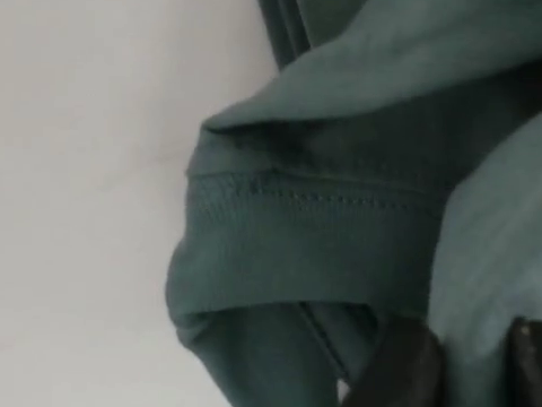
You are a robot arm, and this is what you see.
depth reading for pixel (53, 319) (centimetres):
21.6
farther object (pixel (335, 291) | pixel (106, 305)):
pixel (106, 305)
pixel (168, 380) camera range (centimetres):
21.8
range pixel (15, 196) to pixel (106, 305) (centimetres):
2.8
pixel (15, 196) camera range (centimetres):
20.9
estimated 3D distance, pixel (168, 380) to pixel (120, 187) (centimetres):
4.2
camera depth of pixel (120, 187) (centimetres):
20.7
